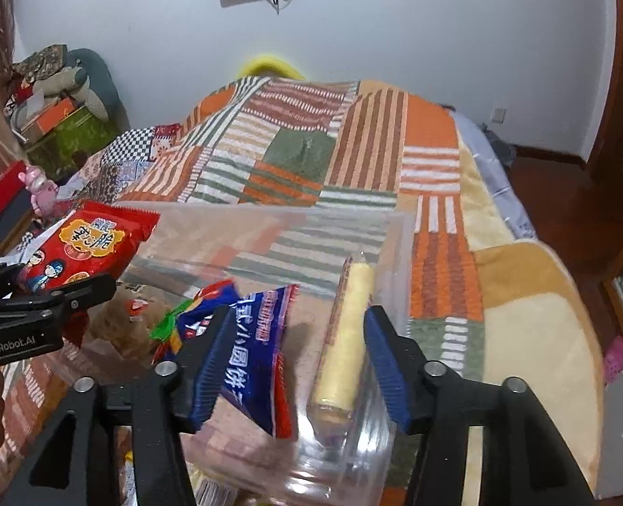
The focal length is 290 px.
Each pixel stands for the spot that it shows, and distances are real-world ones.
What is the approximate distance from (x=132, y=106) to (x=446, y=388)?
1.827 metres

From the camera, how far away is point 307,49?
1.105 meters

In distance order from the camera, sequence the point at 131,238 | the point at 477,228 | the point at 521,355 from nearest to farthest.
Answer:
the point at 521,355 < the point at 131,238 < the point at 477,228

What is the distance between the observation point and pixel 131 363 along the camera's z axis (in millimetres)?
174

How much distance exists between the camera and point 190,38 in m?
1.029

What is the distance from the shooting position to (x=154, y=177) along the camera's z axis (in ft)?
1.457

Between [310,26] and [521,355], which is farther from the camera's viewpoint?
[310,26]

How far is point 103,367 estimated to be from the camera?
0.174 m

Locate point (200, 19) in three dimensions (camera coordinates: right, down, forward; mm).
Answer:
(-512, -1098, 962)

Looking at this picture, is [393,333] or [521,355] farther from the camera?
[521,355]

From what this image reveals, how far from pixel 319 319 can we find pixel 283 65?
133.2cm

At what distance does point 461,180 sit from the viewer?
0.403 metres

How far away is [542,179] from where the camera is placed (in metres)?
1.231

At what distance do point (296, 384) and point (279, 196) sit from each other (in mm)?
328

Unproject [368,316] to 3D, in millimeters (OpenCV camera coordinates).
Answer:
(22, 24, 108)

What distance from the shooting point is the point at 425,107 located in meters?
0.490

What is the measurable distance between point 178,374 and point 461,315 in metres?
0.180

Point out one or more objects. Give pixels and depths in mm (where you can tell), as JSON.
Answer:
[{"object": "pale yellow roll-shaped snack", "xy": [344, 335]}, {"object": "blue biscuit bag", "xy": [255, 344], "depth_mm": 150}]
